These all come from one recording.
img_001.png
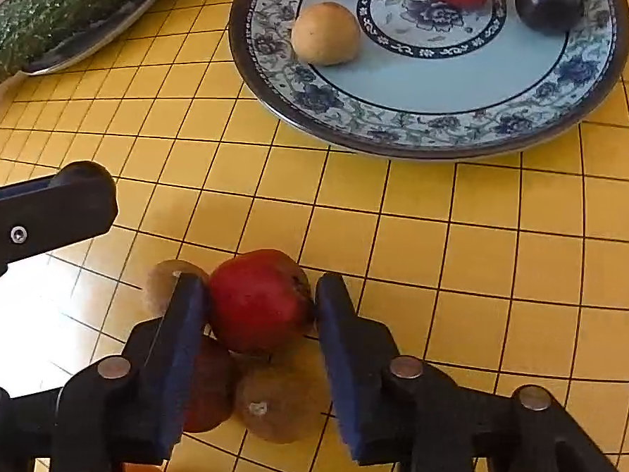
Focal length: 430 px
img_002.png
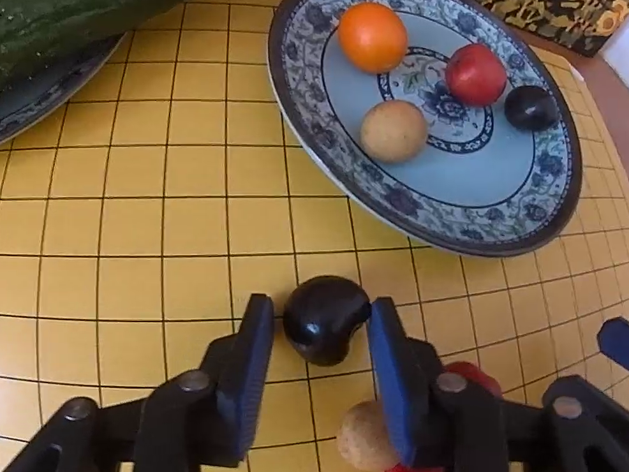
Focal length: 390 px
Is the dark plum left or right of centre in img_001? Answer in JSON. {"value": "right"}
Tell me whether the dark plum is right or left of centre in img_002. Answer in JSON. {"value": "right"}
